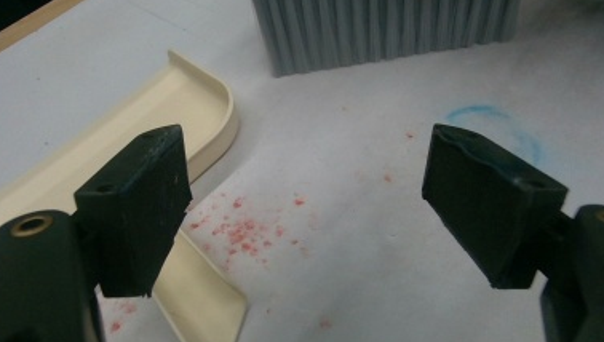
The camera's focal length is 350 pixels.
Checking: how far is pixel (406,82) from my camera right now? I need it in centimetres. 20.8 centimetres
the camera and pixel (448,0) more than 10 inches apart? no
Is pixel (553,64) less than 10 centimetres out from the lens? no
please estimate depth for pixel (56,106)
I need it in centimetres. 25.4 centimetres
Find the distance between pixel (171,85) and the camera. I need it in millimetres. 239 millimetres
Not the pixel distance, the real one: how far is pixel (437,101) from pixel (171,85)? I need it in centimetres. 17.3 centimetres
